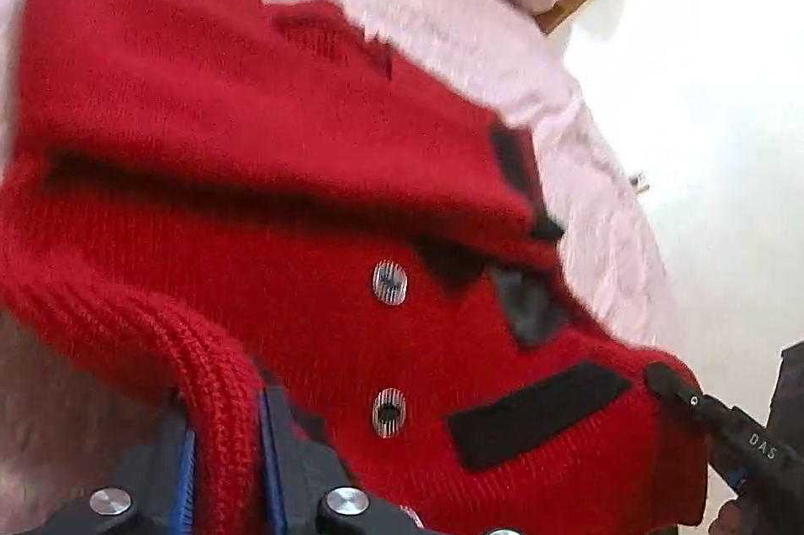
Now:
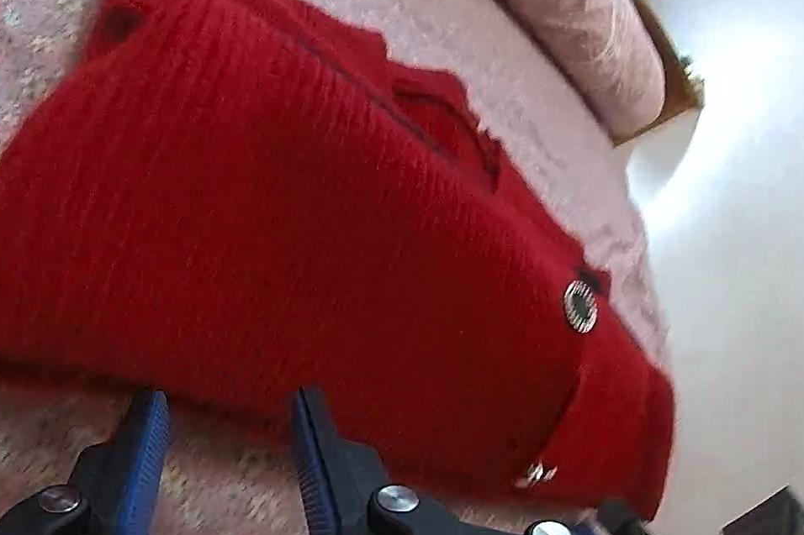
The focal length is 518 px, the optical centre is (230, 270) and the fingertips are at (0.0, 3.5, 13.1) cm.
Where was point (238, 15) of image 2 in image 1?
[130, 8]
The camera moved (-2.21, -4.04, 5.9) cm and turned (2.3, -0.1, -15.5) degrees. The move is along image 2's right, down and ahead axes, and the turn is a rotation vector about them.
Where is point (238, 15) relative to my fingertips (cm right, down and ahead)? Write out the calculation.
Match in image 1: (130, 8)
Lens distortion: too large to triangulate
Estimated depth ≈ 13.8 cm
Right of the camera ≈ 0.2 cm
Down from the camera ≈ -7.5 cm
From the fingertips = (right, down, depth) − fingertips = (0.2, -7.5, 13.8) − (0.0, 3.5, 13.1) = (0.2, -11.0, 0.7) cm
Between the fingers? no
